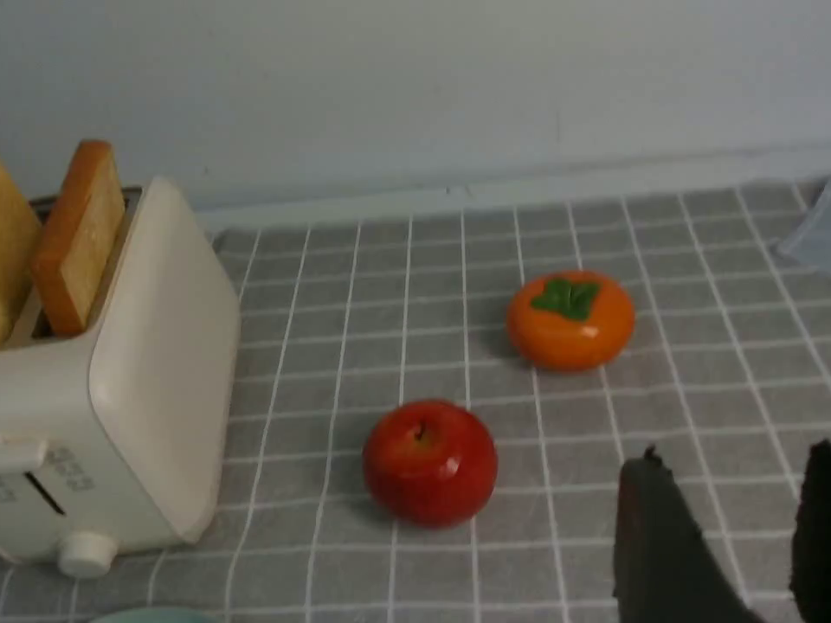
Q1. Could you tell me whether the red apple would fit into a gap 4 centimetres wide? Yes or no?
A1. No.

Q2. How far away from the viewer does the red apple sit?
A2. Approximately 43.6 centimetres.

